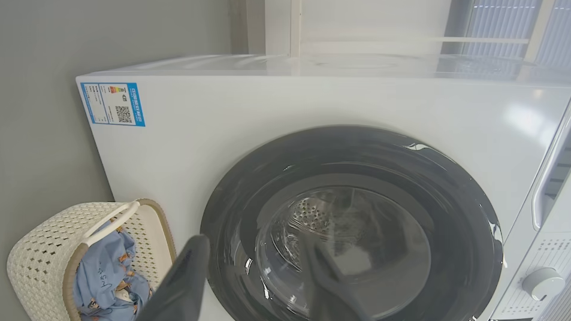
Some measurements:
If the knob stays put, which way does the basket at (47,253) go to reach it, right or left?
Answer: right
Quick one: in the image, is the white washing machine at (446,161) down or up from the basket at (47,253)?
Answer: up
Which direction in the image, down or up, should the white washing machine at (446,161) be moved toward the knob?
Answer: down
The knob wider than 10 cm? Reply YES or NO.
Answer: NO
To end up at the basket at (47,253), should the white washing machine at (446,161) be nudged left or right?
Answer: left
